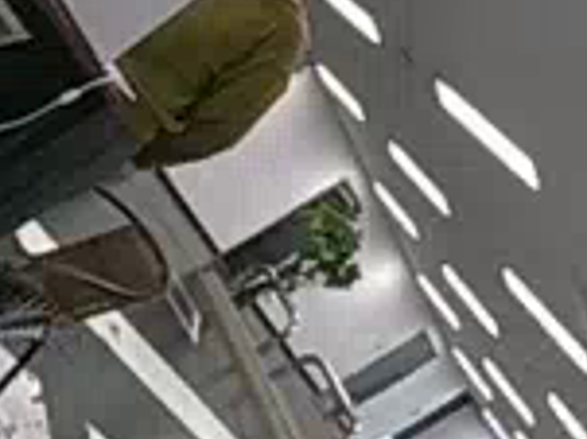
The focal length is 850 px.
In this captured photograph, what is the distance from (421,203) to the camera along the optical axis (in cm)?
772.0

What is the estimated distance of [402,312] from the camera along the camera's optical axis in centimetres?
753.7

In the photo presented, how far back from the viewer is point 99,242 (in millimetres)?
2266

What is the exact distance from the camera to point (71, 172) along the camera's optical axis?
1.617 metres

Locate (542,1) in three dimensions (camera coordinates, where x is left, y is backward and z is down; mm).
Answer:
(-1257, -4314, -1107)

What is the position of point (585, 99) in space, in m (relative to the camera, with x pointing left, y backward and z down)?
(-1.522, -4.472, -0.633)

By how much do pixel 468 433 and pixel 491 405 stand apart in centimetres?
33.0

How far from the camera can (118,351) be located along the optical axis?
4.410 metres

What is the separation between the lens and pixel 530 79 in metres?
5.021

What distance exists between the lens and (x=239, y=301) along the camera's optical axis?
23.130 feet

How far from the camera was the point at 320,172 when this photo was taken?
7.248 m

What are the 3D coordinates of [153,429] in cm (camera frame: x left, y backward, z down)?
(70.0, -419.3, 104.5)

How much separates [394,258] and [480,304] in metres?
0.898

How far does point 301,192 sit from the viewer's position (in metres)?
7.214
